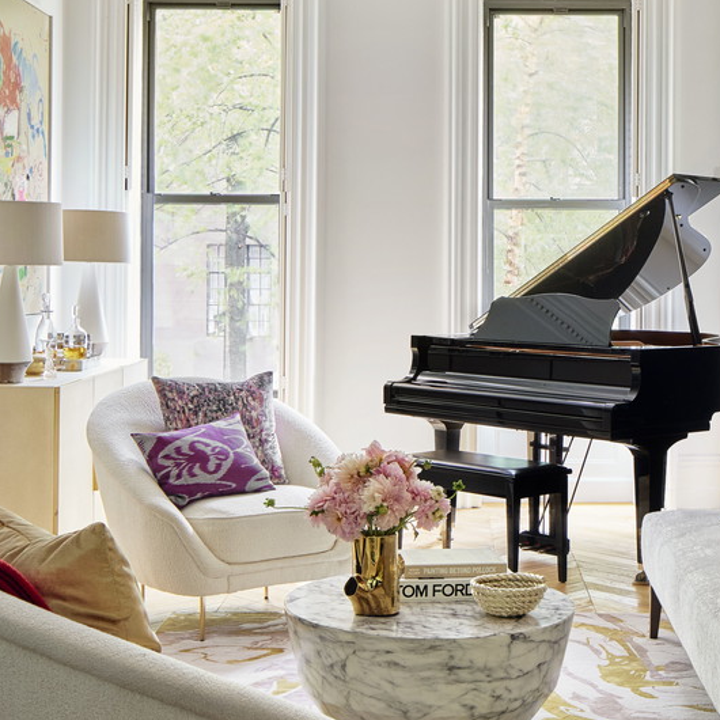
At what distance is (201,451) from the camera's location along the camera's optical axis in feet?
16.1

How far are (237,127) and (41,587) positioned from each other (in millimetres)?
5629

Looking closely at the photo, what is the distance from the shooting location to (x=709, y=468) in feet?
23.8

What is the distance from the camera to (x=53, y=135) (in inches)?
281

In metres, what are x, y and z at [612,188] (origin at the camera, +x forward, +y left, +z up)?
(7.50, -1.39, 0.95)

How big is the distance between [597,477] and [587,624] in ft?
8.87

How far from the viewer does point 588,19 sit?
7489mm

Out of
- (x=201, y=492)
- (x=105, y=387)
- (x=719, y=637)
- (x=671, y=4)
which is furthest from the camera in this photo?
(x=671, y=4)

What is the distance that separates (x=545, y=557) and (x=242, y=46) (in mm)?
3345

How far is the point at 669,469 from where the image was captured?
7.51 meters

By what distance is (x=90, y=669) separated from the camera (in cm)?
189

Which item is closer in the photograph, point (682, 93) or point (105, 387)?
point (105, 387)

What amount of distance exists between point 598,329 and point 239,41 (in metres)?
3.08

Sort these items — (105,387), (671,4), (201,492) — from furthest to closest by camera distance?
1. (671,4)
2. (105,387)
3. (201,492)

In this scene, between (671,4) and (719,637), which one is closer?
(719,637)

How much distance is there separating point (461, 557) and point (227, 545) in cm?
97

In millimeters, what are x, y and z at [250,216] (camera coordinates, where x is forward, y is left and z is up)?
(7574, 593, 780)

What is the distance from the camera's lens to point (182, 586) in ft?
15.0

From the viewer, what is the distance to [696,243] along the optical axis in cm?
554

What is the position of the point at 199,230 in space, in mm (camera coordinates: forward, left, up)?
(7617, 878, 708)

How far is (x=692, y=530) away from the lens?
13.8 feet

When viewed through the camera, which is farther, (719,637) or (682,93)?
(682,93)

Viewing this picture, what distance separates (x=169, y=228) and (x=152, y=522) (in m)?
3.35
